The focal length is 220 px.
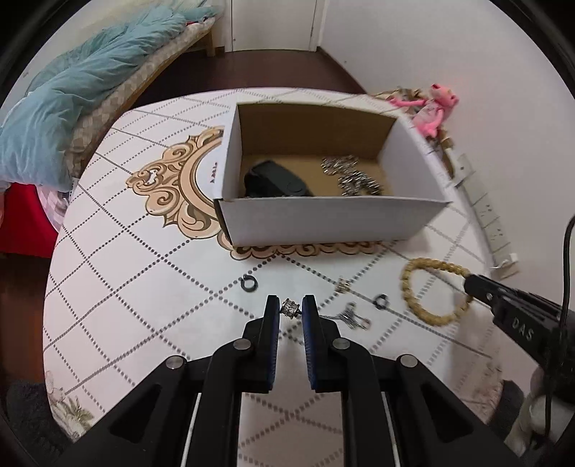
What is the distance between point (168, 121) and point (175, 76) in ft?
5.589

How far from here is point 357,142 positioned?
0.755 feet

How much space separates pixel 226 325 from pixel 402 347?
15.3 centimetres

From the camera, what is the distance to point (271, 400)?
139 millimetres

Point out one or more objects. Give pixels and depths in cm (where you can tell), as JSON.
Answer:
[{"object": "thin silver necklace", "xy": [350, 315]}, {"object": "blue duvet", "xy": [72, 93]}, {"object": "round white table", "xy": [126, 252], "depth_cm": 17.7}, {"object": "small gold charm", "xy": [343, 286], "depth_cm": 18.4}, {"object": "open white cardboard box", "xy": [323, 219], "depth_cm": 15.8}, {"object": "black case", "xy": [277, 180], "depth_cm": 15.7}]

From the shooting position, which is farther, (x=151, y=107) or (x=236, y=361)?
(x=151, y=107)

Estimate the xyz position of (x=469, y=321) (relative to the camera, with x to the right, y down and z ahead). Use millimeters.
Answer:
(203, 87, 175)

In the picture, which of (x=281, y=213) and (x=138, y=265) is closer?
(x=281, y=213)

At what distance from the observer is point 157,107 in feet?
0.947

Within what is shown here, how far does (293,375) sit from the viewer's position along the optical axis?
14.9 centimetres

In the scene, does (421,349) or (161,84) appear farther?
(161,84)

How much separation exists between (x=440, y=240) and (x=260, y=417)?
10.11 inches

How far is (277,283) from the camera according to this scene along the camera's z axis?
0.180m

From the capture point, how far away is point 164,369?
6.0 centimetres

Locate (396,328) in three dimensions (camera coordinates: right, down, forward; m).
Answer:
(0.095, 0.075, 0.170)

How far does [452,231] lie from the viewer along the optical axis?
0.223 m

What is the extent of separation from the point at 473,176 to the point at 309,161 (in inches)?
27.12

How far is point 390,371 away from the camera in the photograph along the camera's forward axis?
6.5cm
